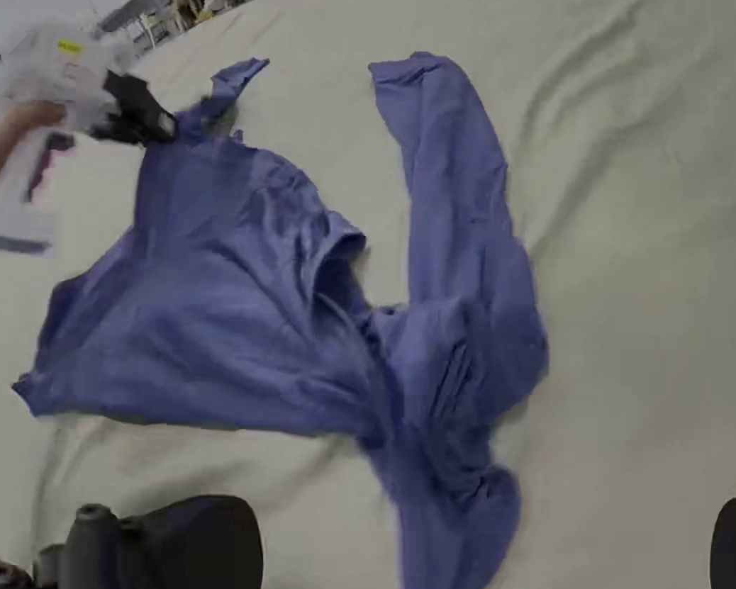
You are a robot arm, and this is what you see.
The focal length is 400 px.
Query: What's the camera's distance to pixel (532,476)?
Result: about 0.168 metres
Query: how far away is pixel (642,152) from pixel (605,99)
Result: about 0.079 metres
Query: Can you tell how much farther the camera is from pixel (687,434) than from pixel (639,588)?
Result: about 0.026 metres
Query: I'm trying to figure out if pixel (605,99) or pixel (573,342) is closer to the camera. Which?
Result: pixel (573,342)
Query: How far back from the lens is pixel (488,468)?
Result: about 0.181 metres
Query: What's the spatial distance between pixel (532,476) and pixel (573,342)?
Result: about 0.075 metres
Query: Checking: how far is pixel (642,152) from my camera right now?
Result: about 0.244 metres
